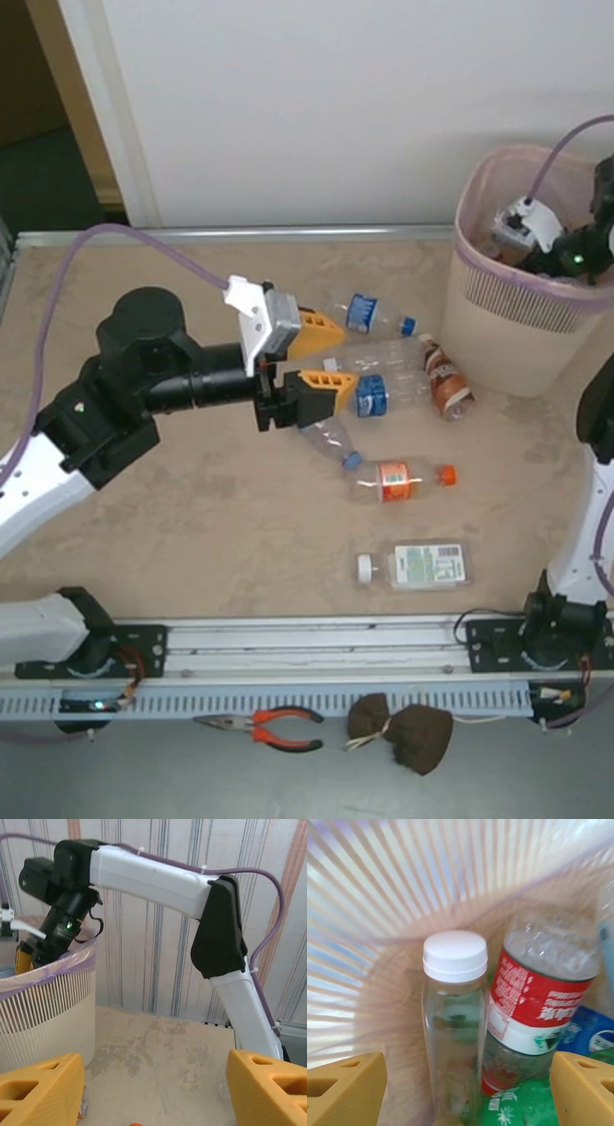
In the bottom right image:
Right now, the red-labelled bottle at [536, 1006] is 7.3 centimeters from the gripper tips.
